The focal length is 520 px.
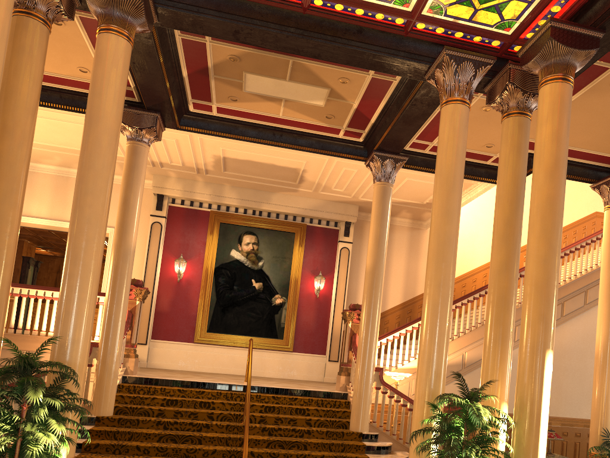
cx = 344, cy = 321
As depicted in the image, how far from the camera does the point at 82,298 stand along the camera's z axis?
526 cm

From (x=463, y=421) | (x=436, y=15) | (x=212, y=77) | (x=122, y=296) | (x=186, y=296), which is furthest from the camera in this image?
(x=186, y=296)

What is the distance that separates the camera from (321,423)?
910cm

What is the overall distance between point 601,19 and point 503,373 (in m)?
3.94

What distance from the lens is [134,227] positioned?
848cm

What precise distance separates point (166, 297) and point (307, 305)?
142 inches

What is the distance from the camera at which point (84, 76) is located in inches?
320

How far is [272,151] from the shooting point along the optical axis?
1077 cm

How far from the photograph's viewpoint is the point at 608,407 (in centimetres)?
915

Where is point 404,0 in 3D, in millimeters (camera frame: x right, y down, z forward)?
(600, -3572, 5769)

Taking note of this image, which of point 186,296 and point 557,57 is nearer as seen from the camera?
point 557,57

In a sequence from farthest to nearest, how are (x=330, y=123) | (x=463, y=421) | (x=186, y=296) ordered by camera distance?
(x=186, y=296)
(x=330, y=123)
(x=463, y=421)

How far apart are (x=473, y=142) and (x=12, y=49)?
694cm

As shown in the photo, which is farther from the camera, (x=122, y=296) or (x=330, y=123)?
(x=330, y=123)

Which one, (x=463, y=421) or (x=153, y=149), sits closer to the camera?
(x=463, y=421)

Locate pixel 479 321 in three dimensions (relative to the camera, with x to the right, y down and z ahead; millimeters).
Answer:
(2858, 7, 11042)

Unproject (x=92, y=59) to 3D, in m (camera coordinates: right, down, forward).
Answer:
(-3.79, -3.85, 7.63)

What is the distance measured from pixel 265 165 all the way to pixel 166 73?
169 inches

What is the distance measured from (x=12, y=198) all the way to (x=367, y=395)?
5950 mm

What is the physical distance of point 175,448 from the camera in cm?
774

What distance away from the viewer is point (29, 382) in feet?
14.1

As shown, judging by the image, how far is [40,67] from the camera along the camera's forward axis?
5.39 metres

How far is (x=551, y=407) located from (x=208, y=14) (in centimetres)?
981
